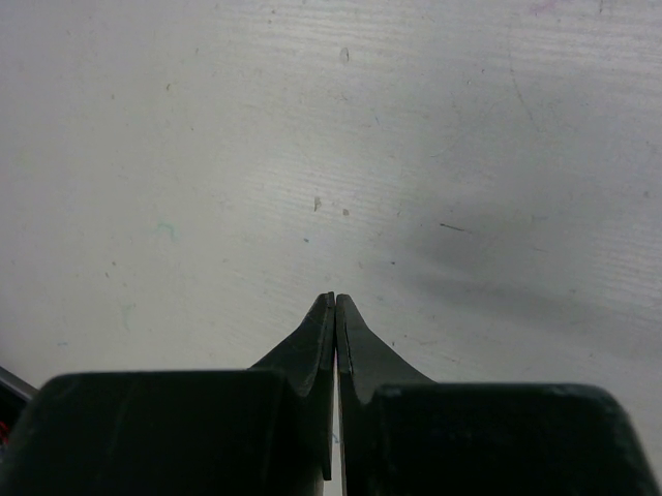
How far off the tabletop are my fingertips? approximately 4.7 centimeters
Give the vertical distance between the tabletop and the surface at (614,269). approximately 0.0 centimeters
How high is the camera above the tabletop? approximately 16.7 centimeters
